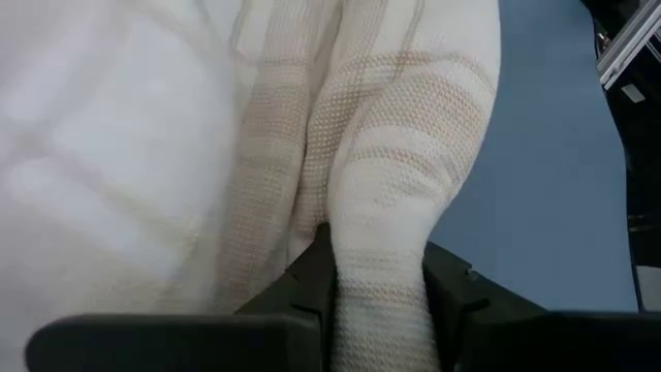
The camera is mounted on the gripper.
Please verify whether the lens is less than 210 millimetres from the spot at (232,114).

yep

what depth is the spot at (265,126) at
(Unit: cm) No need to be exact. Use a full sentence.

The spot at (265,126) lies at roughly 12 centimetres from the camera.

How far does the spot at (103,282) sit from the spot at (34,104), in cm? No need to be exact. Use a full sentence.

The spot at (34,104) and the spot at (103,282) are 5 centimetres apart.

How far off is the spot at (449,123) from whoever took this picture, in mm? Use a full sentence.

The spot at (449,123) lies at roughly 95 millimetres from the camera.

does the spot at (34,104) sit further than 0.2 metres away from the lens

nope

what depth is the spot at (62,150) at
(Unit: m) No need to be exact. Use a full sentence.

Measured from the camera, the spot at (62,150) is 0.09 metres away.

